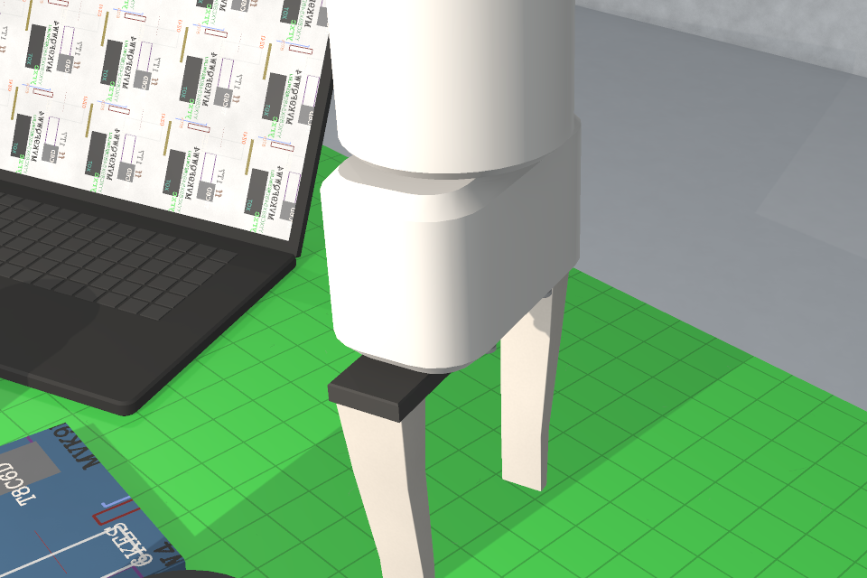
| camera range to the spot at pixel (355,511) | 76.8 centimetres. |
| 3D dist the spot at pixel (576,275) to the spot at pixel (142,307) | 34.4 centimetres. |
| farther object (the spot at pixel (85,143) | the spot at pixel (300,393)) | The spot at pixel (85,143). |
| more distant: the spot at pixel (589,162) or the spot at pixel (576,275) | The spot at pixel (589,162). |
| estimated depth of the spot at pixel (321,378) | 88.7 centimetres. |
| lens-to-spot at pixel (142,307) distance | 93.3 centimetres. |
